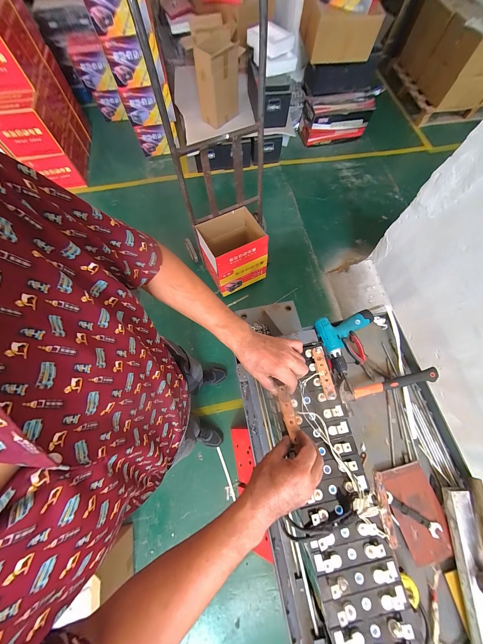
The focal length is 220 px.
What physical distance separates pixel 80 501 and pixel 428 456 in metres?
0.88

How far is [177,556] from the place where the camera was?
0.29 m

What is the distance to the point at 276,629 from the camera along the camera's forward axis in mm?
1023

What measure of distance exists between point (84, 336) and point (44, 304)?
0.133 feet

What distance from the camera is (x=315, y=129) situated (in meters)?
2.00

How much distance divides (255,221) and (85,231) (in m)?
1.25

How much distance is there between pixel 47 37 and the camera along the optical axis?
4.922 ft

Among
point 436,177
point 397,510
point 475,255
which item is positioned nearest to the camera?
point 397,510

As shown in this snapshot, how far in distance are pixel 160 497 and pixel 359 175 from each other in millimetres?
2983

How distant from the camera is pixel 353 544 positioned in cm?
36.6

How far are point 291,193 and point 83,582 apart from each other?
221.5 centimetres

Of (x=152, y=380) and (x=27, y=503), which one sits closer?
(x=27, y=503)

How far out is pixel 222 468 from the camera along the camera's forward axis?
1.23 meters

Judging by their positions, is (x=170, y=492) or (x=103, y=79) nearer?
(x=170, y=492)

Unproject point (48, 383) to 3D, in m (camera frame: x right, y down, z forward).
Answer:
(-0.147, 0.047, 0.164)

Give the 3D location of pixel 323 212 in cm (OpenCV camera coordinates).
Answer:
(70.1, -94.2, 184.4)

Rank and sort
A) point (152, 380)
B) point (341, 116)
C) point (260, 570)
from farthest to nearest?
point (341, 116), point (260, 570), point (152, 380)

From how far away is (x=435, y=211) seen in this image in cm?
100.5

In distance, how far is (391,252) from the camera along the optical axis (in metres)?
1.30

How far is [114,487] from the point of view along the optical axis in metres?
0.22

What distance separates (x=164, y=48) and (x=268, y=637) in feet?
12.02

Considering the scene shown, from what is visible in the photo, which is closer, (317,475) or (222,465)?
(317,475)

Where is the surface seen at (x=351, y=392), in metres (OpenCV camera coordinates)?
(0.349, 0.224, 0.681)
